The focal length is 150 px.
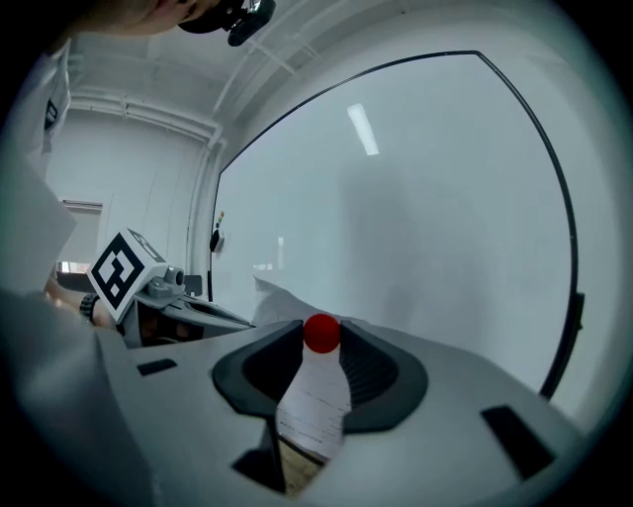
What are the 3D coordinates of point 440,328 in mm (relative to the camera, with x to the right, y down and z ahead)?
(174, 108, 164)

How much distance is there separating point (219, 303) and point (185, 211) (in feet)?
4.793

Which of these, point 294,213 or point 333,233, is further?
point 294,213

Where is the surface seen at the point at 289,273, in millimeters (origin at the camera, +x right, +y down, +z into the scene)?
(-66, 49, 332)

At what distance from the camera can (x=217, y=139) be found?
130.2cm

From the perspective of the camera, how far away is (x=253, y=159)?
1.502 ft

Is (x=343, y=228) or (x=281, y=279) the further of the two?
(x=281, y=279)

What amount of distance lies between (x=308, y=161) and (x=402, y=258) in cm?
28.6

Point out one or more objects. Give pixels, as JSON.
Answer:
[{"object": "printed paper", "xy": [315, 406]}, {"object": "round red magnet", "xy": [321, 332]}]

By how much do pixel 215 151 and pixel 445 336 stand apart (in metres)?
2.474

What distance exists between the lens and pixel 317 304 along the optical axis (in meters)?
0.285

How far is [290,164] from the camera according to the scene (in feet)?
1.141

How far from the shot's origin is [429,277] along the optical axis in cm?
18.0

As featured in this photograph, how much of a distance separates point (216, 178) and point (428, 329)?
219.3 cm

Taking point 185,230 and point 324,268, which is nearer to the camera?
point 324,268

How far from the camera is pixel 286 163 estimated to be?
35.6cm

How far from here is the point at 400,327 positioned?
0.648ft

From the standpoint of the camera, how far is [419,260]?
18.9 cm
